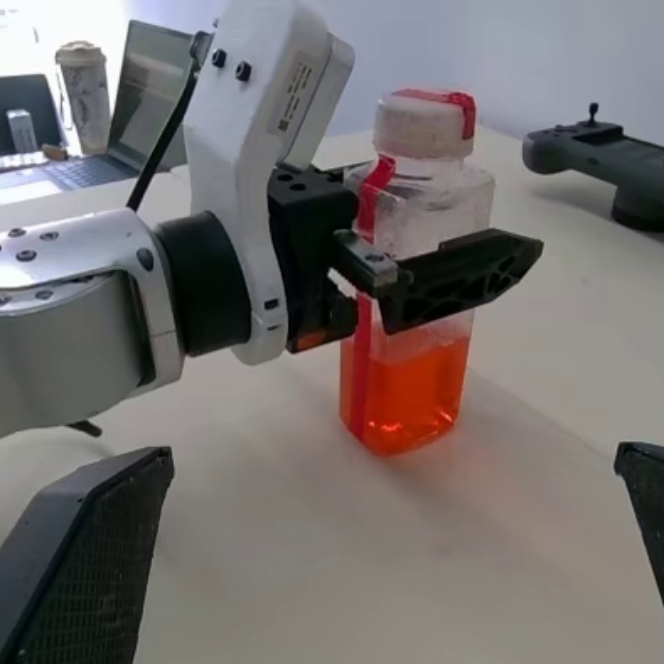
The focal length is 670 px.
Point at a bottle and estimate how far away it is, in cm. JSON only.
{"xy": [423, 198], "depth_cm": 26.6}
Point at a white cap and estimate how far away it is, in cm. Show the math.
Location: (423, 125)
Endpoints: (377, 122), (474, 128)
Size in the image = sqrt((474 - 377)**2 + (128 - 122)**2) = 97 px
Actual size ~ 3.9 cm
Distance from the camera = focal length * actual size / size in the image = 670 * 3.9 / 97 = 26.9 cm
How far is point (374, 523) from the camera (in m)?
0.294
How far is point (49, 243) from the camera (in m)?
0.218
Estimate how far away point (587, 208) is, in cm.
60.9
